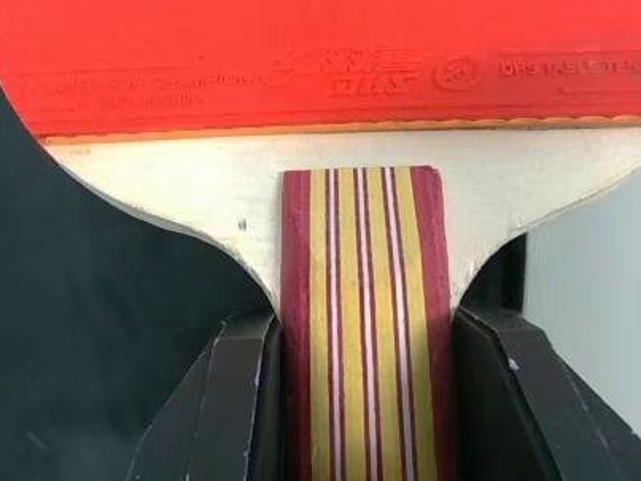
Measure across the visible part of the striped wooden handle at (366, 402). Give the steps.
Physical size ≈ 2.2 cm
Edge pixels: (288, 408), (451, 396)
Size in pixels = sqrt((451 - 288)^2 + (408 - 396)^2) = 163 px
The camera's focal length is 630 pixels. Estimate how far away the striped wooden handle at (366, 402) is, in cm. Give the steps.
Distance from the camera = focal length * physical size / size in pixels = 630 * 2.2 / 163 = 8.5 cm
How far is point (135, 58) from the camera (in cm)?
10.9
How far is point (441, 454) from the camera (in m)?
0.08
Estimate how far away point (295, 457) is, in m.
0.08
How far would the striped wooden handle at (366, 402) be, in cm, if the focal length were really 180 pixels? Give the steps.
Distance from the camera = focal length * physical size / size in pixels = 180 * 2.2 / 163 = 2.4 cm
